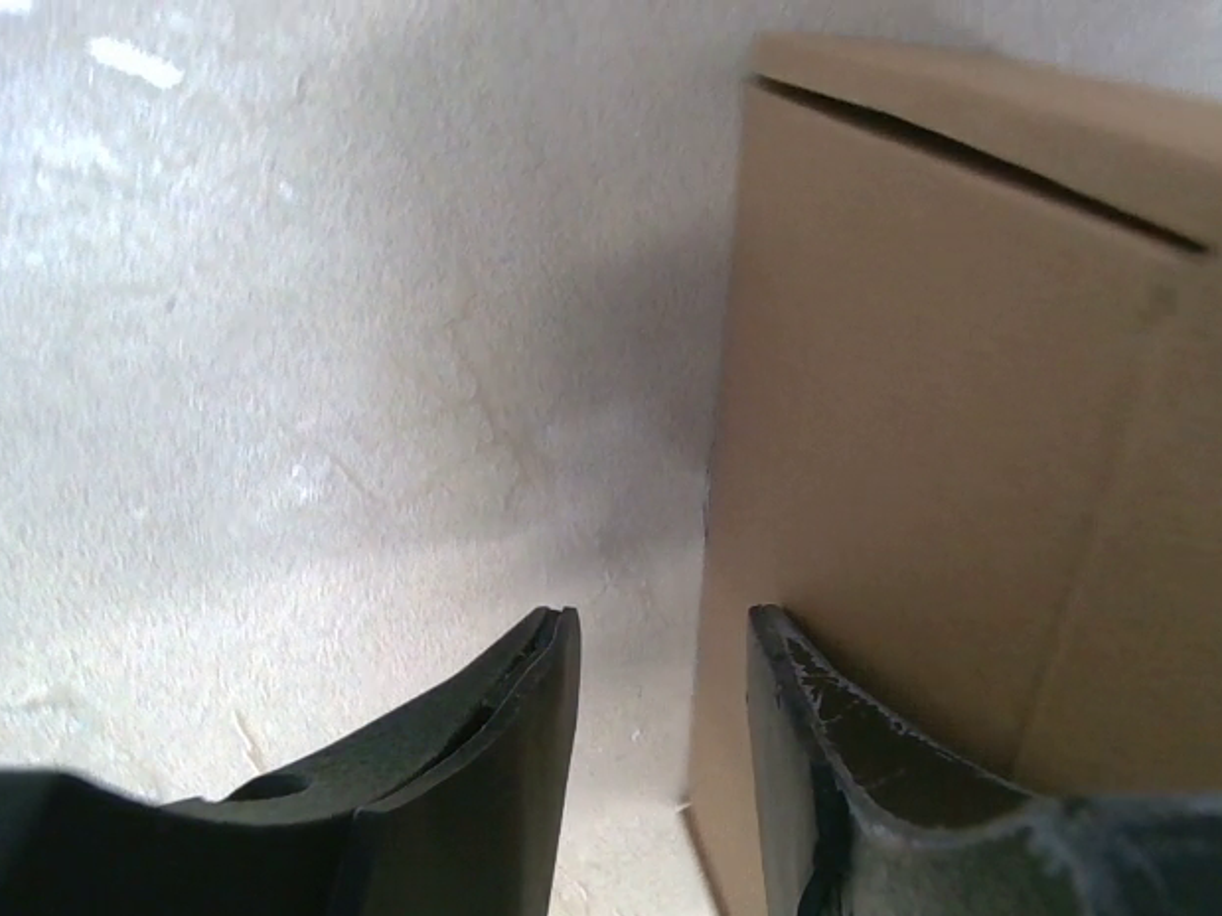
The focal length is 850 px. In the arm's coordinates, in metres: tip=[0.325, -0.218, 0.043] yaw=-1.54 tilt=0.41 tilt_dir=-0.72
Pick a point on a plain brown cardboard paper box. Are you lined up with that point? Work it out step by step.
Plain brown cardboard paper box: at (1120, 464)
Where the gripper would land: (625, 534)
Error right in the image ~ 0.032 m
Error up in the image ~ 0.058 m
Image right, in the arm's axes = (cos(yaw), sin(yaw)) = (cos(-1.54), sin(-1.54)) = (0.031, -1.000)
Image up, in the arm's axes = (-sin(yaw), cos(yaw)) = (1.000, 0.031)
Move = error right * image right + error up * image up = 0.032 * (0.031, -1.000) + 0.058 * (1.000, 0.031) = (0.059, -0.030) m
Target = tip + move = (0.325, -0.218) + (0.059, -0.030) = (0.384, -0.248) m
Length of the move = sqrt(0.059**2 + (-0.030)**2) = 0.066 m
Lined up (within 0.02 m)? 0.066 >= 0.02, so no
